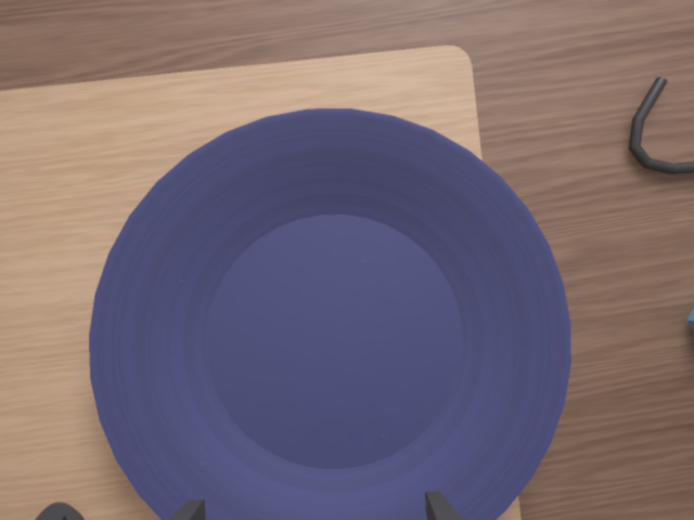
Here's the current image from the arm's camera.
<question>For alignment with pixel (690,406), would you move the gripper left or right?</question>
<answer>right</answer>
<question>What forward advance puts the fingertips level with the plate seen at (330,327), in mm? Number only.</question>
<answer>136</answer>
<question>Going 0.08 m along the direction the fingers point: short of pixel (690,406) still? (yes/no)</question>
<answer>yes</answer>
